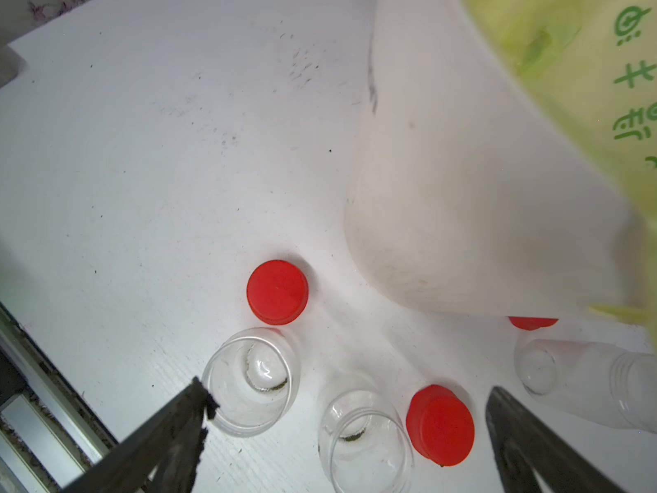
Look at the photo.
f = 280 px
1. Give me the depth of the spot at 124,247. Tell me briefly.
I'd say 34.0 cm.
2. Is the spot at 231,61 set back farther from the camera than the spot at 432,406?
yes
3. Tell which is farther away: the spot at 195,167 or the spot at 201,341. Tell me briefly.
That's the spot at 195,167.
